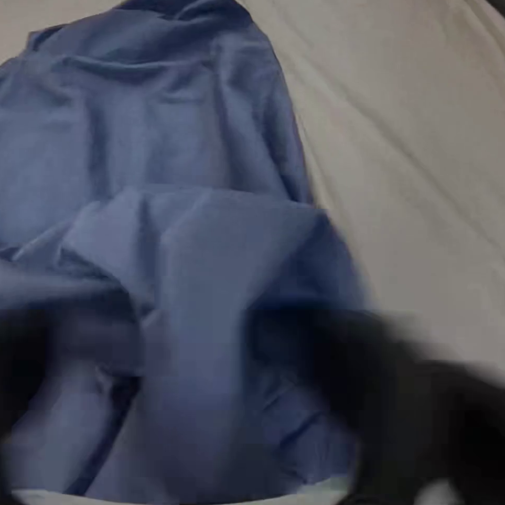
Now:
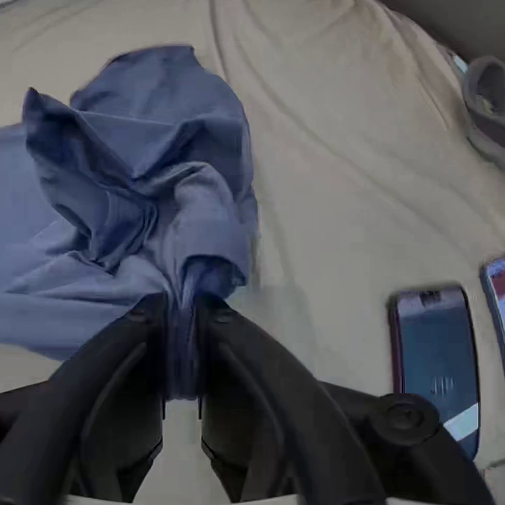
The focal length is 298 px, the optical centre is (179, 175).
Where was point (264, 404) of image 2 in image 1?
on the gripper
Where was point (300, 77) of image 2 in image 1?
[373, 52]
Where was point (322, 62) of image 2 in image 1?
[392, 30]
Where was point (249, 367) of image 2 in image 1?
on the gripper
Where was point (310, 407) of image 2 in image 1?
on the gripper
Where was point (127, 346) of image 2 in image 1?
on the gripper
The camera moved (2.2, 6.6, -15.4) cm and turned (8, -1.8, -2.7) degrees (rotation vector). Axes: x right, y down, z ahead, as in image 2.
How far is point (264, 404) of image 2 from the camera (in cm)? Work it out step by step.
Match in image 1: it moves with the camera, so can't triangulate
Depth ≈ 5.2 cm
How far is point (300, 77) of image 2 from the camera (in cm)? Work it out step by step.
Match in image 1: (373, 52)
Lens distortion: too large to triangulate
Depth ≈ 38.9 cm
